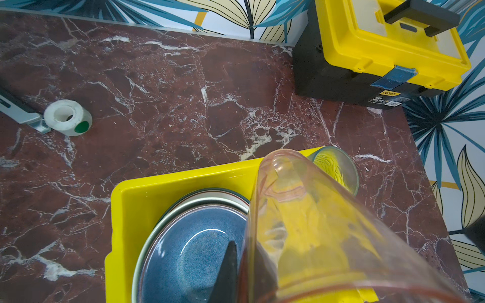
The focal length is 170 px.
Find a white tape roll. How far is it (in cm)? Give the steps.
Position in the image: (66, 116)
Edge pixels: (61, 132), (76, 102)
Apparent span = sqrt((76 - 61)**2 + (132 - 102)**2) = 34 px
Real span ~ 5.4 cm
Distance = focal length * real span / apparent span = 170 * 5.4 / 34 = 27.0 cm
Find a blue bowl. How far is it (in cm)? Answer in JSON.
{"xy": [187, 249], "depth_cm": 23.5}
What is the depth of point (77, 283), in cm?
26.0
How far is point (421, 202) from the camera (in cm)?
47.9
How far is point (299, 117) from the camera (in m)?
0.449
